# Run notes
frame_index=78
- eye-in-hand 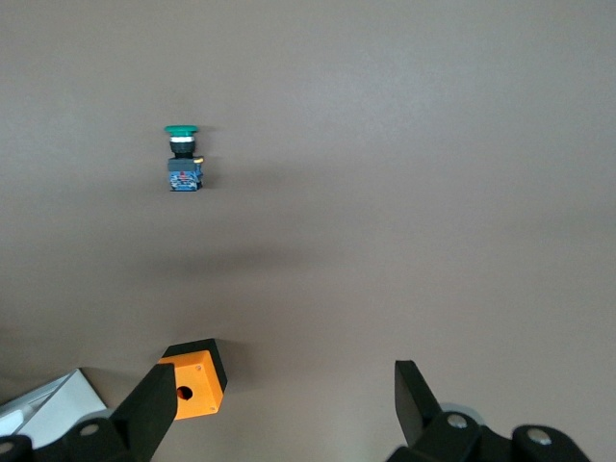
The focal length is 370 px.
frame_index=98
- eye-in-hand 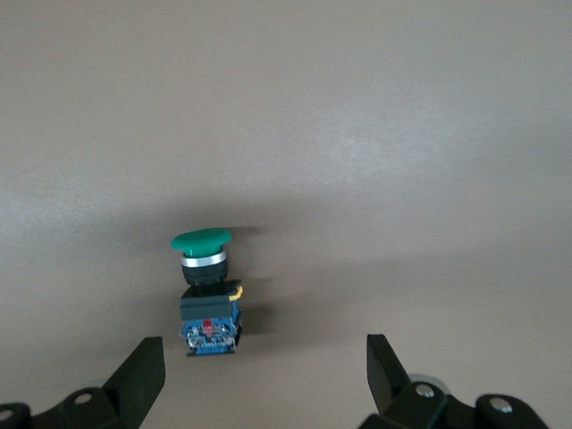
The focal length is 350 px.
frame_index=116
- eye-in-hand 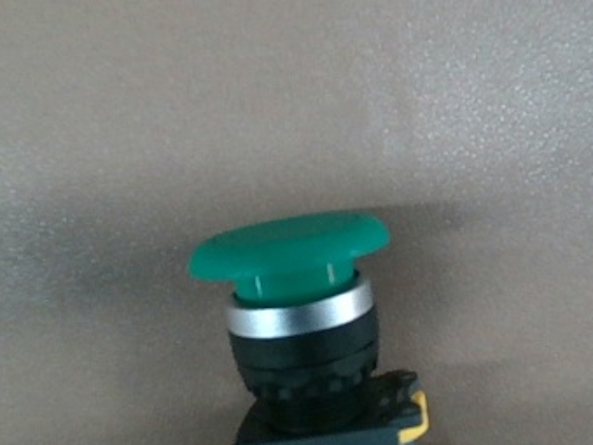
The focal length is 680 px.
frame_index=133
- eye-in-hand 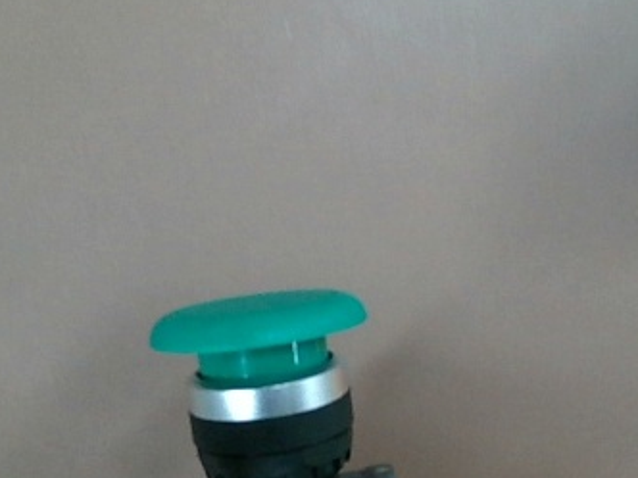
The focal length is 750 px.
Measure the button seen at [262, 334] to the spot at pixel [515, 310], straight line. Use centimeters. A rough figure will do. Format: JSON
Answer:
{"value_cm": 22}
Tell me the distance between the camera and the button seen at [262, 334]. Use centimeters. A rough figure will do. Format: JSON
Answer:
{"value_cm": 13}
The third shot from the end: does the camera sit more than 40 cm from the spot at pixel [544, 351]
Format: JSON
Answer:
{"value": false}
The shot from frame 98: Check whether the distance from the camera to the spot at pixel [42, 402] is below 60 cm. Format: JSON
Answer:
{"value": true}
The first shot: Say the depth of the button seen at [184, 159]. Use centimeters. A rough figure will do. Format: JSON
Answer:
{"value_cm": 45}
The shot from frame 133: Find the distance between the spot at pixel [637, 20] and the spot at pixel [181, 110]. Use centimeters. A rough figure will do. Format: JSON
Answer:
{"value_cm": 19}
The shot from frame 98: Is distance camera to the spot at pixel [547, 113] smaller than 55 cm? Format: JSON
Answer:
{"value": true}
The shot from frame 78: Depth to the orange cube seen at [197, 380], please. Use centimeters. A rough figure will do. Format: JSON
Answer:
{"value_cm": 49}
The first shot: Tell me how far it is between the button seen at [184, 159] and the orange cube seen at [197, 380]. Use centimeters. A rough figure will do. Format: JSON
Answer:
{"value_cm": 29}
